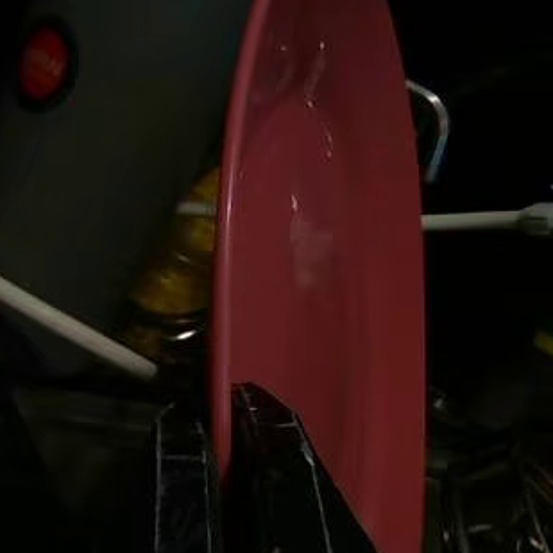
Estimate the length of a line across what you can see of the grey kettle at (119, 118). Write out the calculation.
Real size ≈ 11.1 cm
Opposite edges: (9, 80), (208, 149)
Size in the image = √((208 - 9)² + (149 - 80)²) = 211 px
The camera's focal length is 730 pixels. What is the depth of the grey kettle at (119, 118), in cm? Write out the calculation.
Distance from the camera = focal length · real size / size in the image = 730 · 11.1 / 211 = 38.4 cm
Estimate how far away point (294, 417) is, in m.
0.094
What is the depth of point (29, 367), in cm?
41.4
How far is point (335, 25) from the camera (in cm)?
18.9
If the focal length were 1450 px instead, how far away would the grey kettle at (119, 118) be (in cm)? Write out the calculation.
Distance from the camera = focal length · real size / size in the image = 1450 · 11.1 / 211 = 76.3 cm
